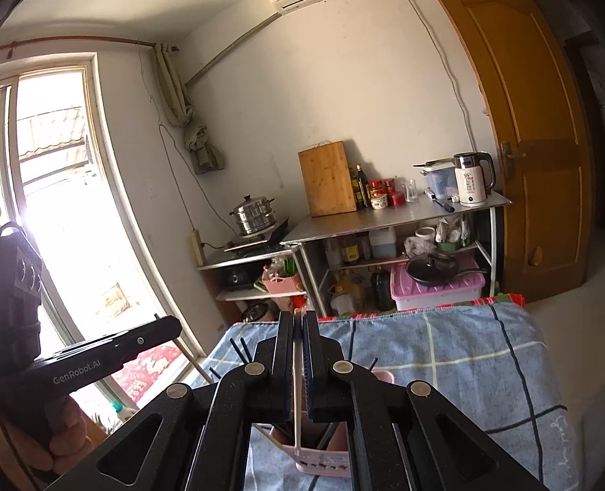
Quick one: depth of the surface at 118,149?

About 3.6 ft.

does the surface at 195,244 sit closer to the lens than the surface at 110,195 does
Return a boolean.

False

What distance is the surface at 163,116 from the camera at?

About 4.5 ft.

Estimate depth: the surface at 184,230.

About 4.9 ft.

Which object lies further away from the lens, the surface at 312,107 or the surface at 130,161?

The surface at 312,107.

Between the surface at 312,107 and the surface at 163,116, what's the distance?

About 3.3 ft.

